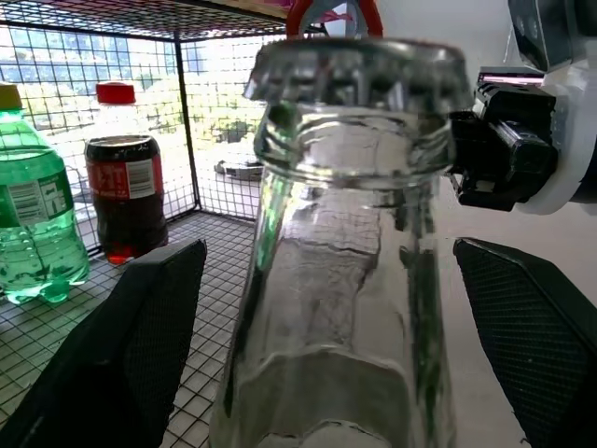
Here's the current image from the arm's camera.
(1) depth of the point at (128,36)
I need it in metres.
Solution: approx. 0.371 m
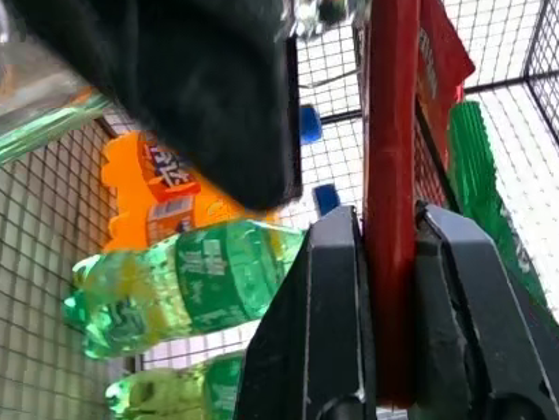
(2) depth of the point at (346,235)
I need it in metres.
Solution: approx. 0.080 m
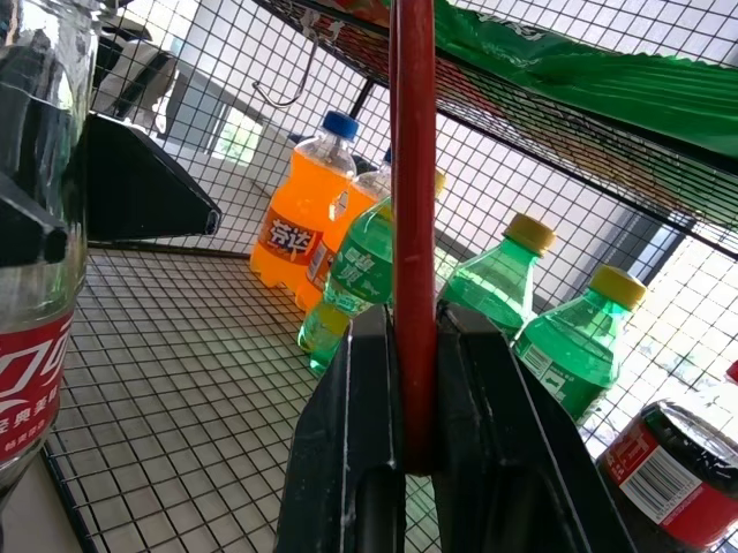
(3) depth of the point at (143,491)
I need it in metres.
Solution: approx. 0.181 m
